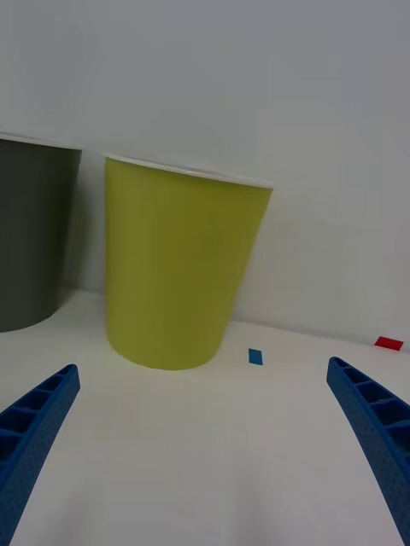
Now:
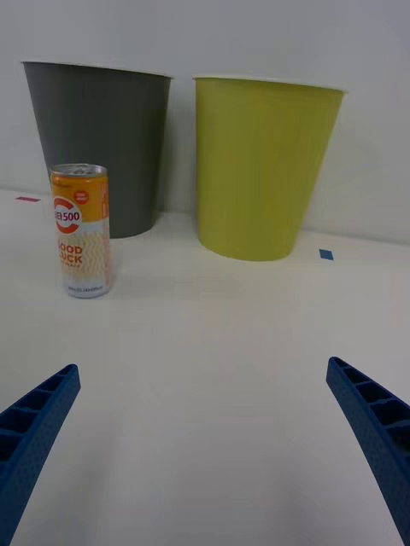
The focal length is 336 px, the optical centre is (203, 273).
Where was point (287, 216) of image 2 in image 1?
[208, 319]
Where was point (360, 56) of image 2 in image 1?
[292, 148]
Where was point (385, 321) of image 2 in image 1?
[316, 469]
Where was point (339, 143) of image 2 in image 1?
[272, 232]
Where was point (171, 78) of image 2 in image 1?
[82, 150]
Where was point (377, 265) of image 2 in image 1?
[311, 372]
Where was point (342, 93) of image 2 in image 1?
[270, 189]
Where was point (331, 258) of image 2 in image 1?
[261, 362]
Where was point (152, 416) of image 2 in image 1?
out of view
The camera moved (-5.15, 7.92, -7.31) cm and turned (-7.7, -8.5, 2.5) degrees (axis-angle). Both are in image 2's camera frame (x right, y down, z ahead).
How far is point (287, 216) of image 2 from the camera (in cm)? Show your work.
In image 1: (208, 319)
Lens distortion: small
With the camera's turn undone = (208, 319) rotated by (7.7, 8.5, -2.5) degrees = (259, 272)
Parallax in y = 272 - 216 = 56 px
Pixels from centre = 272 - 273 = -1 px
Depth = (focal length * move down - pixels from centre * move ahead) / parallax = (336 * 7.92 - (-1) * (-7.31)) / 56 = (2661.12 - 7.31) / 56 = 2653.81 / 56 = 47.4 cm
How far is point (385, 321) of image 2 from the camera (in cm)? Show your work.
In image 1: (316, 469)
Lens distortion: small
With the camera's turn undone = (316, 469) rotated by (7.7, 8.5, -2.5) degrees = (373, 417)
Parallax in y = 417 - 321 = 96 px
Pixels from centre = 417 - 273 = 144 px
Depth = (focal length * move down - pixels from centre * move ahead) / parallax = (336 * 7.92 - 144 * (-7.31)) / 96 = (2661.12 - (-1052.64)) / 96 = 3713.76 / 96 = 38.7 cm
